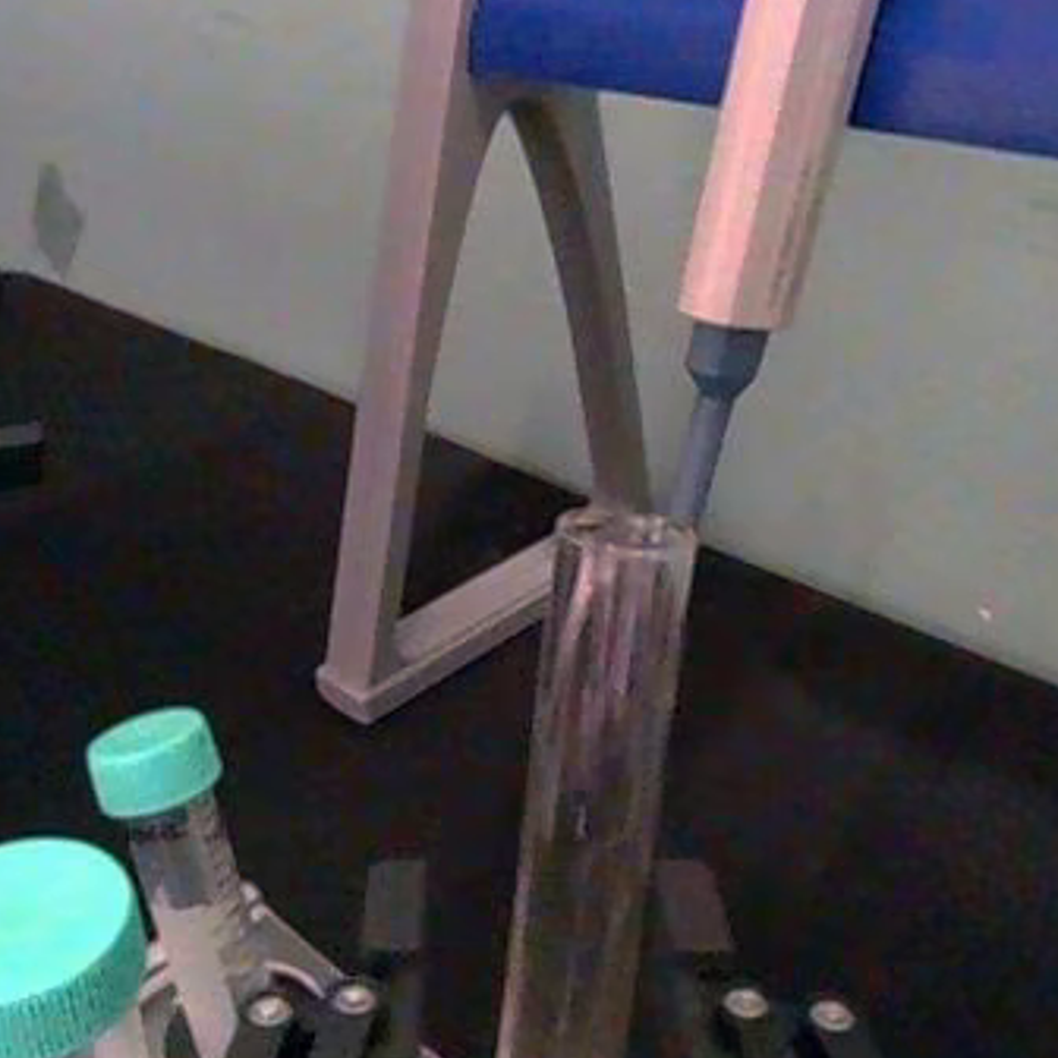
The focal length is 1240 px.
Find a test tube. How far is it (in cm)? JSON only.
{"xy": [621, 562], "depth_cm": 15.3}
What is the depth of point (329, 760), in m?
0.401
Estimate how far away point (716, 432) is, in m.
0.295
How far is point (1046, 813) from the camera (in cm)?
37.1
